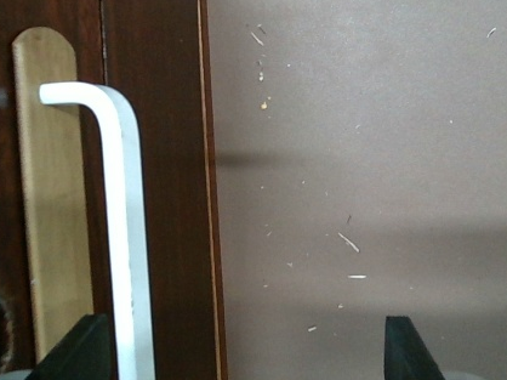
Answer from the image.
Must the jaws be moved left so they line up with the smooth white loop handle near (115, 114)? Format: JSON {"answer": true}
